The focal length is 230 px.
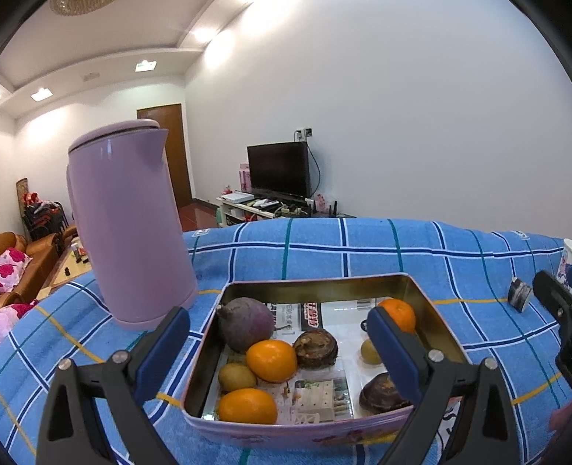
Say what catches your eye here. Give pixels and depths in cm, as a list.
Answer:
- purple root [245,322]: 17.0 cm
- pink tin box [313,283]: 22.2 cm
- tall lilac kettle [128,223]: 18.0 cm

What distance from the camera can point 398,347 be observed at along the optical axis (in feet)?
0.237

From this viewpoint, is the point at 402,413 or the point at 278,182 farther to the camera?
the point at 278,182

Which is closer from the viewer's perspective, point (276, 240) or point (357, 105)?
point (276, 240)

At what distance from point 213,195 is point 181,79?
2.558 meters

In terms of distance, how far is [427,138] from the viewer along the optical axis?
40.05 inches

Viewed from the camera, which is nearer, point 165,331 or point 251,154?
point 165,331

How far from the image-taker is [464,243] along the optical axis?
26.7 centimetres

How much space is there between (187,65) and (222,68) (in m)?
1.395

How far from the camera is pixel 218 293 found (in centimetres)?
27.5

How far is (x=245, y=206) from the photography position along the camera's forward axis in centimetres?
195.6

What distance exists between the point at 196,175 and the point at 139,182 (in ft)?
13.134

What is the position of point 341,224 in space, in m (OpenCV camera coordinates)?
(0.082, -0.012, 0.324)

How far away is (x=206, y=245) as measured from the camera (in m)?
0.338

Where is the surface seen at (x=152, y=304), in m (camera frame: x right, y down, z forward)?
(-0.147, 0.078, 0.209)

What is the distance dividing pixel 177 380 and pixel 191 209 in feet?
13.207

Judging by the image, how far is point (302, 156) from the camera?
161.6 cm

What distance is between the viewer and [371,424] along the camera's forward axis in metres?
0.086
